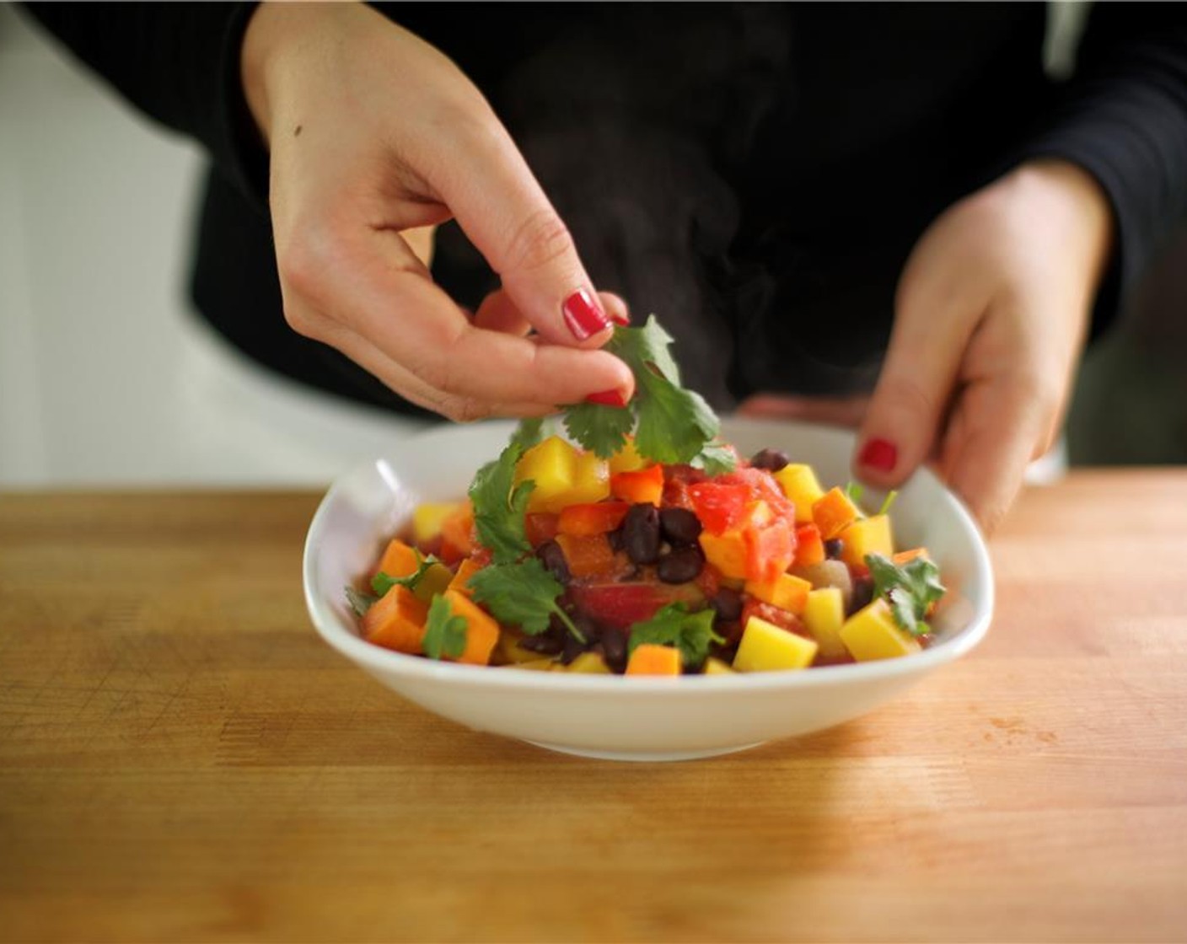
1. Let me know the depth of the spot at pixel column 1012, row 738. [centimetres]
Approx. 56.3 centimetres.
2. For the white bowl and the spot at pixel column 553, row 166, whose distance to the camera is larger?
The spot at pixel column 553, row 166.
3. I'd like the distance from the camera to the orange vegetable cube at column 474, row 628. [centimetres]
Approx. 52.7 centimetres.
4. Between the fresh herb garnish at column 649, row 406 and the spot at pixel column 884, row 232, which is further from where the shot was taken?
The spot at pixel column 884, row 232.
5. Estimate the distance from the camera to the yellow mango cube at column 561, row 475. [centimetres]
Approx. 55.8 centimetres.
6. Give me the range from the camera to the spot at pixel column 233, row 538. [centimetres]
Approx. 70.2 centimetres.
